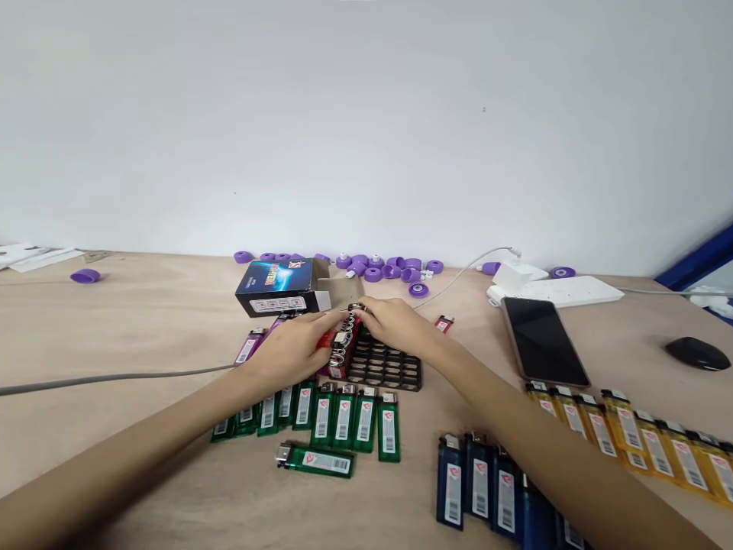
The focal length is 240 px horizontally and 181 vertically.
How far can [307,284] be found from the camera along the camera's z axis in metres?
0.384

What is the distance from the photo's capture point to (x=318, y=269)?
1.629 feet

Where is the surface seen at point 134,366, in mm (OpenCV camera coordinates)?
(-341, 177, 332)

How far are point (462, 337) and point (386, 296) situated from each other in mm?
161

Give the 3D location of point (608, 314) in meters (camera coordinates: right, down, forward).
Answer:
(0.430, 0.093, 0.443)

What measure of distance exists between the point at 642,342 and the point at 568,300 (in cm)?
11.7

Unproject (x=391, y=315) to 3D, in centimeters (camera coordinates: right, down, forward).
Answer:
(3.1, 6.8, 30.0)

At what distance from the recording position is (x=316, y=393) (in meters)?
0.296

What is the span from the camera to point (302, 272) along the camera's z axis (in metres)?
0.416

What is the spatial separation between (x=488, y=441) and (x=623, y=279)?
0.592 m

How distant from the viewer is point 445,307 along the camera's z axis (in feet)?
1.476

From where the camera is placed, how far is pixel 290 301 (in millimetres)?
395

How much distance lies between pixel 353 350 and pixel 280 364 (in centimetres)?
14.0

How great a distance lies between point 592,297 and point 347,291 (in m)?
0.456

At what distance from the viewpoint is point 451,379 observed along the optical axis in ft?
0.819

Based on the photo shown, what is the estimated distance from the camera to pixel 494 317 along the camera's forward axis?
43.2cm

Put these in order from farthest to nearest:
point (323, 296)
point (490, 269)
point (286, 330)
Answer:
point (490, 269) → point (323, 296) → point (286, 330)

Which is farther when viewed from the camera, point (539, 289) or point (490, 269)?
point (490, 269)

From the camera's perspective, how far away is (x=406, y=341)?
11.05 inches

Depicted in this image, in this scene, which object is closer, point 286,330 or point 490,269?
point 286,330

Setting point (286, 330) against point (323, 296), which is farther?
point (323, 296)

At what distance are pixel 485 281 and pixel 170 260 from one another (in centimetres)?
77.1

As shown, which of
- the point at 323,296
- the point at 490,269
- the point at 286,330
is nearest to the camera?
the point at 286,330
